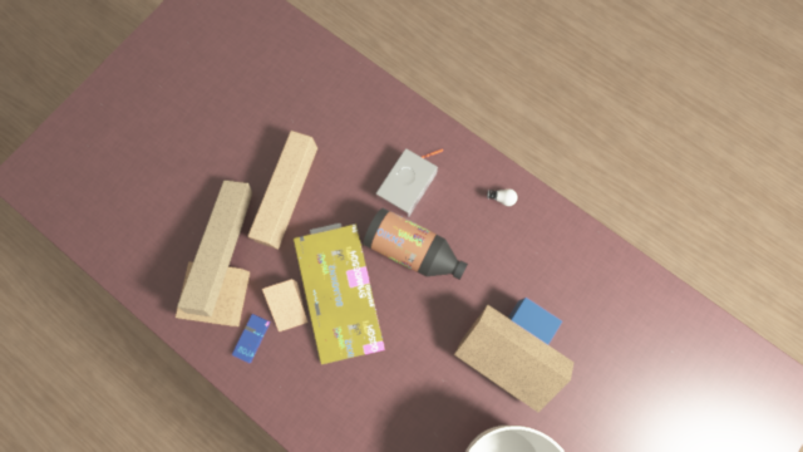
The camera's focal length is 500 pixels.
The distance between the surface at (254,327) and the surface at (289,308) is 6.5 centimetres.
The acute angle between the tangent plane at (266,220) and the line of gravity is 90°.
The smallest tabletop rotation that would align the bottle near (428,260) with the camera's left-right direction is 27°.
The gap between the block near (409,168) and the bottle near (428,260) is 1.2 centimetres.
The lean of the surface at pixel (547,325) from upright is 90°.
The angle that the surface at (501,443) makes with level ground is 0°.
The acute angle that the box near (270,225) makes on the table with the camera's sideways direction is 72°.
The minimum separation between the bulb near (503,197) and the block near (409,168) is 9.3 centimetres.
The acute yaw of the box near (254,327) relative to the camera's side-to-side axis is 66°.
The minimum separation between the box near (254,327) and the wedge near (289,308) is 0.9 centimetres.
